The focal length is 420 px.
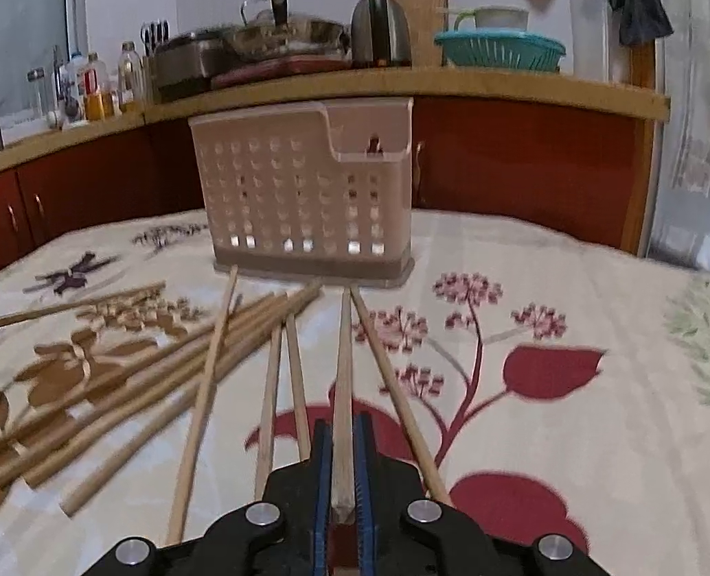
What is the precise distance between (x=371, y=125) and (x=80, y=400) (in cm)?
29.9

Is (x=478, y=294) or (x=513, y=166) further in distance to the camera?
(x=513, y=166)

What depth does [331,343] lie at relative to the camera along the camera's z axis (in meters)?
0.271

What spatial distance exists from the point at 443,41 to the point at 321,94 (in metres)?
0.386

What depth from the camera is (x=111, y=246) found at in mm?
502

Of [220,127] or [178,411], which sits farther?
[220,127]

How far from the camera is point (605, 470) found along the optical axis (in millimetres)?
159

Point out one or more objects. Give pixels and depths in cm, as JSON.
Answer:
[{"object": "kettle", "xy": [381, 30], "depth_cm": 84.2}, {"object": "pink perforated utensil holder", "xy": [302, 195], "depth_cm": 32.1}, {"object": "red cabinet counter", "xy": [474, 85], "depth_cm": 53.7}, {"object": "teal basket", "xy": [501, 51], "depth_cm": 74.6}]

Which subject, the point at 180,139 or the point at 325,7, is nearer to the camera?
the point at 180,139

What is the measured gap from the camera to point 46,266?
0.465 metres

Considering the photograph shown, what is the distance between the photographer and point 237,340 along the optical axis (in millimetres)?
269

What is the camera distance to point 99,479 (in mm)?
163

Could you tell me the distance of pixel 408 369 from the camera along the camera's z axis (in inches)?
9.49

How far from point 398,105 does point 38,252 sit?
1.938 ft

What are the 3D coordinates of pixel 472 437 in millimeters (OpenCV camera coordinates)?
(57, 71, 190)

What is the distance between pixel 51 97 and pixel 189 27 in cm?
65.6

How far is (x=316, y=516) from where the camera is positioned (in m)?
0.072

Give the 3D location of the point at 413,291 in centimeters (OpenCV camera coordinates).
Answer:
(4.6, 0.2, 33.1)
